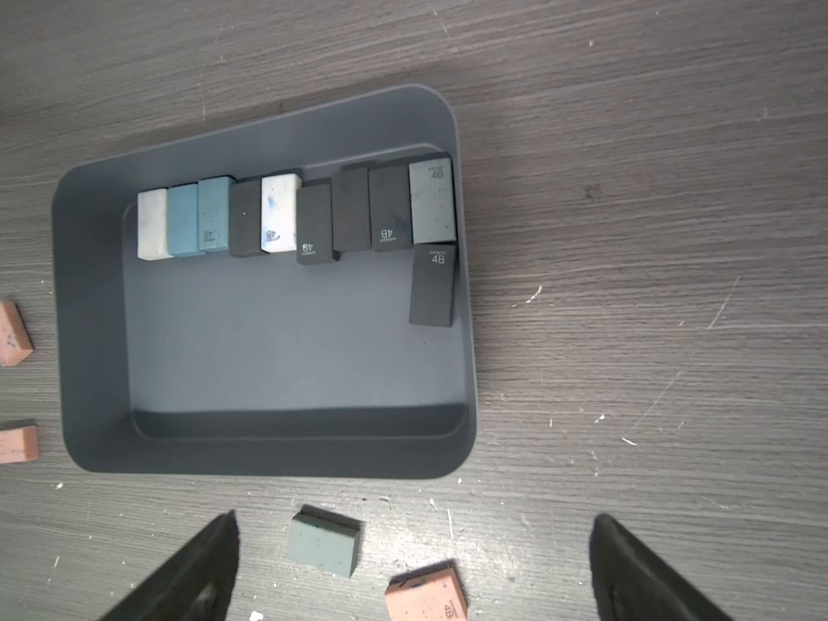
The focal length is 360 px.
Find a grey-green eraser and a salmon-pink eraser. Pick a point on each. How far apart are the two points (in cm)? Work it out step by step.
Grey-green eraser: pixel (325, 544), depth: about 22.9 cm
Salmon-pink eraser: pixel (427, 597), depth: about 21.2 cm
Difference in the image plane: about 6.7 cm
Depth difference = 22.9 - 21.2 = 1.7 cm
Distance = sqrt(difference in the image plane^2 + depth difference^2) = sqrt(6.7^2 + 1.7^2) = 6.9 cm
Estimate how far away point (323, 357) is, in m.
0.24
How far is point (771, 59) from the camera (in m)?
0.18
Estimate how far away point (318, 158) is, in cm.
23.1
